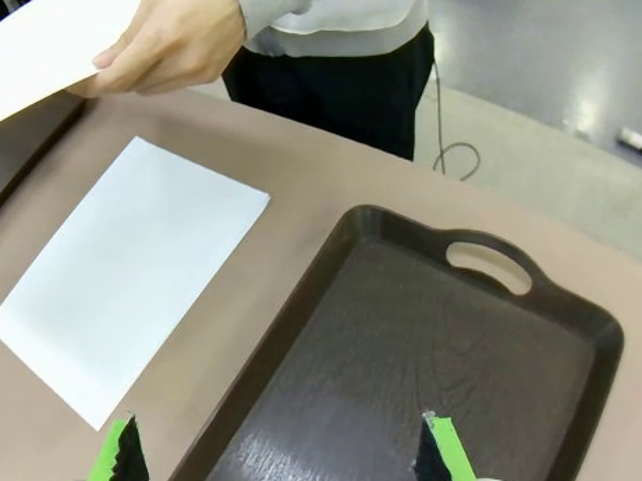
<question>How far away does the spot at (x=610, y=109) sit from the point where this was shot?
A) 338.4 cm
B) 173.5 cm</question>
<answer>B</answer>
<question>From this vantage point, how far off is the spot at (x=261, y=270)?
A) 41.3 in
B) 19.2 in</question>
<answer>B</answer>
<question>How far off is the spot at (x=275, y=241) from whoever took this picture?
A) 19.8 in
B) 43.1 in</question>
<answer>A</answer>
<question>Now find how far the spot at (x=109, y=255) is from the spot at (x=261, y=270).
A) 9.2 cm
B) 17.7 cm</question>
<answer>B</answer>
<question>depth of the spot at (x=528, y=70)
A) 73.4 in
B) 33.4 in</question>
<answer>A</answer>
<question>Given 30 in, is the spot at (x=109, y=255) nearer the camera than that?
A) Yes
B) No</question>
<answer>A</answer>
